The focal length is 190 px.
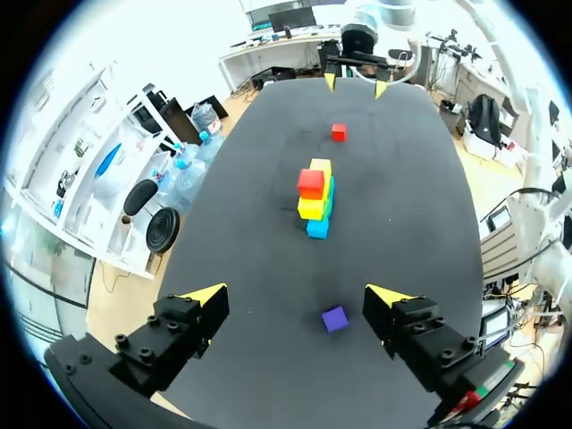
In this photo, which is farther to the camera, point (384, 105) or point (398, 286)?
point (384, 105)

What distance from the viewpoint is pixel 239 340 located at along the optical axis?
26.7cm

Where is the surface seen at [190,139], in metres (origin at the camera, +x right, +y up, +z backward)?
(-1.097, 0.829, -1.640)

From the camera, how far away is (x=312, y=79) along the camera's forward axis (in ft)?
2.061

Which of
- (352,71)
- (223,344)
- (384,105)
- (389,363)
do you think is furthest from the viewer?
(352,71)

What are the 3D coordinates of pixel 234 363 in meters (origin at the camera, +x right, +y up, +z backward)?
(-0.106, -0.255, -0.246)

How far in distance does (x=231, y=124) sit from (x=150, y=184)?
4.514 feet

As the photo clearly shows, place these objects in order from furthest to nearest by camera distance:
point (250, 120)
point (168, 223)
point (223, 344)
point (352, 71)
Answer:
point (352, 71)
point (168, 223)
point (250, 120)
point (223, 344)

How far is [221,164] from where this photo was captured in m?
0.476

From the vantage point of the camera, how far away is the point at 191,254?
14.39 inches

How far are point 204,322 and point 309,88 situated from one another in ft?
2.478

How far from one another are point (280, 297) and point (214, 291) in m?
0.224

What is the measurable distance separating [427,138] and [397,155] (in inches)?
5.57

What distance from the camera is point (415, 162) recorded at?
35.6 cm

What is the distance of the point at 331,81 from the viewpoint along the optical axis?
0.302 metres

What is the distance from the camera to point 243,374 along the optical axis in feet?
0.766

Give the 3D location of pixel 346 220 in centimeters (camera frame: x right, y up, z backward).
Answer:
(9.3, -0.3, -33.2)

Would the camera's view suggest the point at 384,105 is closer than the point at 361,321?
No

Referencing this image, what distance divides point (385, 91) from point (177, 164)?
1.214 m

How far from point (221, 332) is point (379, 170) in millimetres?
451

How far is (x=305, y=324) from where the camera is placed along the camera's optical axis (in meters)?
0.265

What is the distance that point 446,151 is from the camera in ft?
1.152

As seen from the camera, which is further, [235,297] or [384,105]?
[384,105]
